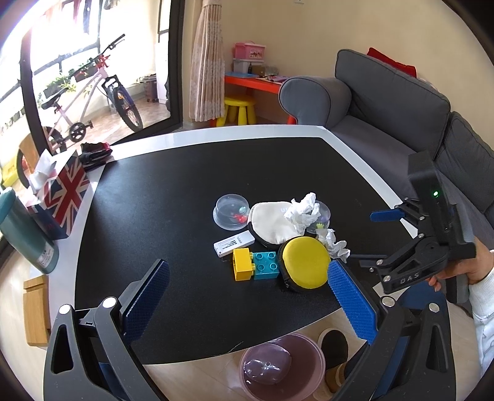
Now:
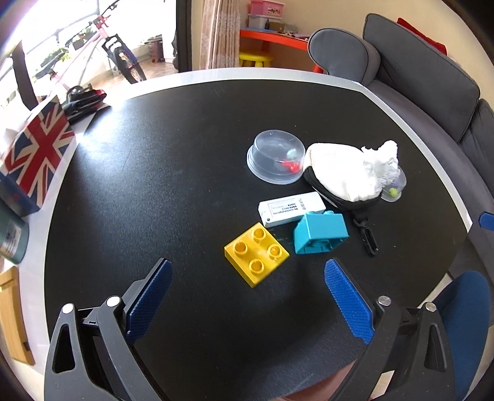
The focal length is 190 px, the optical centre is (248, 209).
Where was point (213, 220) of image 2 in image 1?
[188, 249]
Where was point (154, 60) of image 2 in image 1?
[149, 100]
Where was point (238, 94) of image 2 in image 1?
[211, 158]
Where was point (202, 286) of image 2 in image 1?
[180, 284]
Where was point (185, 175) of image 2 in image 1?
[172, 222]
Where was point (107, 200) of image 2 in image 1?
[124, 236]
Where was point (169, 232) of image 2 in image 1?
[163, 256]
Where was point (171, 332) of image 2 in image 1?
[162, 309]
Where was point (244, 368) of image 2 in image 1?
[201, 332]
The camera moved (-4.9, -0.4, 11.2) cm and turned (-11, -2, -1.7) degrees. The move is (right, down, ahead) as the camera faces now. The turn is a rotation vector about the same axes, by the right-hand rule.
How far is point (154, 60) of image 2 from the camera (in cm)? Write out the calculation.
Match in image 1: (149, 100)
Lens distortion: too large to triangulate
Depth by eye ≈ 160.1 cm
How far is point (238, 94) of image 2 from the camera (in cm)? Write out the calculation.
Match in image 1: (211, 158)
Lens distortion: too large to triangulate
Depth by eye ≈ 27.2 cm
